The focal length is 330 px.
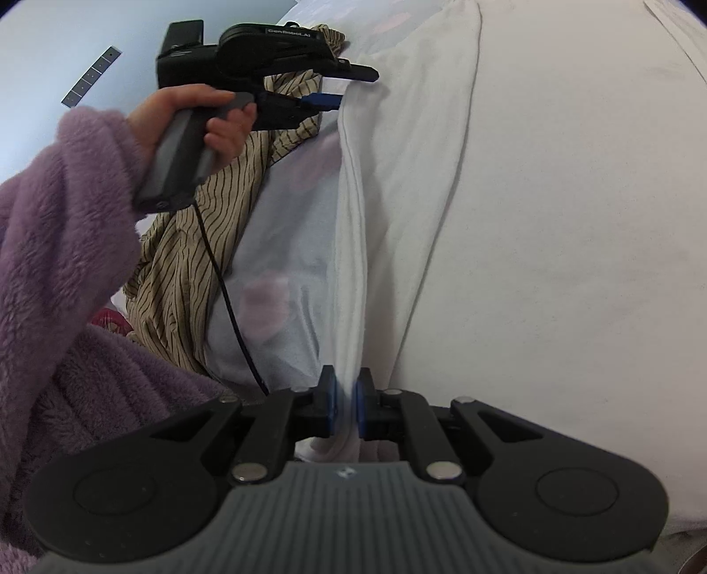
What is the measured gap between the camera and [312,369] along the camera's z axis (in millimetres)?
220

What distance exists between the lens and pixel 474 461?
6.6 cm

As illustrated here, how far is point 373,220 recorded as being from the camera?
0.772 feet

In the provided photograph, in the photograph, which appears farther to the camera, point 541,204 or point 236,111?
point 236,111

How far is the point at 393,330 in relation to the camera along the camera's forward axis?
195 mm

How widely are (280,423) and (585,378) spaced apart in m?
0.138

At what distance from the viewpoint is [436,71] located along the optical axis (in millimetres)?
266

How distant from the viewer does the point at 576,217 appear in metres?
0.151

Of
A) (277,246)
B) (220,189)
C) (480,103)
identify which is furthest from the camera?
(220,189)

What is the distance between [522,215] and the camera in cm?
17.1

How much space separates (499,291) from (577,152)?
0.366 feet

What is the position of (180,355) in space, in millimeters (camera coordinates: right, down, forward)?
(-206, 71, 366)

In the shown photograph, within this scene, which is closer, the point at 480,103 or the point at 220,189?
the point at 480,103

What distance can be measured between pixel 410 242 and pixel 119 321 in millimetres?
1373

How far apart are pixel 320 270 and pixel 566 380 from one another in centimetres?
18.1

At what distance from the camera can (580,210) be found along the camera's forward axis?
0.495ft

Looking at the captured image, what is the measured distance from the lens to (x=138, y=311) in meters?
0.432

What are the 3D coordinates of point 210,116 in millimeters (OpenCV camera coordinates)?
(-109, -143, 218)

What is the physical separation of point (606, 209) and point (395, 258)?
0.451 ft

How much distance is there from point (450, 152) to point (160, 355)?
0.486 m

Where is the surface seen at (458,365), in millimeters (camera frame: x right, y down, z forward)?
(57, 36, 166)

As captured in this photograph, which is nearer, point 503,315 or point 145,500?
point 145,500

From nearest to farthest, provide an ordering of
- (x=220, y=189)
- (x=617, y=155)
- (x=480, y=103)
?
(x=617, y=155)
(x=480, y=103)
(x=220, y=189)
